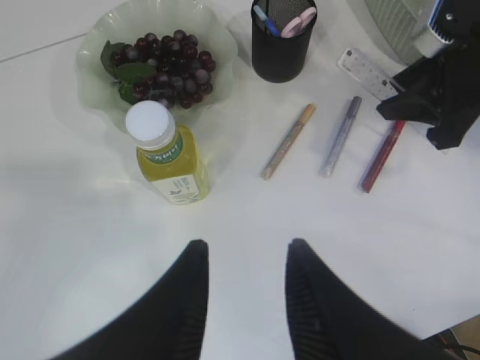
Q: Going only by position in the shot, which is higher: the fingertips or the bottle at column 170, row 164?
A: the bottle at column 170, row 164
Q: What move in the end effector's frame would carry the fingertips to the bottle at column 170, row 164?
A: 72 mm left; 54 mm down; 237 mm forward
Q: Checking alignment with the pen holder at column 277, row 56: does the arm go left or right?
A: right
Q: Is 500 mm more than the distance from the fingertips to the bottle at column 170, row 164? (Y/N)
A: Y
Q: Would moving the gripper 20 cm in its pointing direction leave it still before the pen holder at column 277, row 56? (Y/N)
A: Y
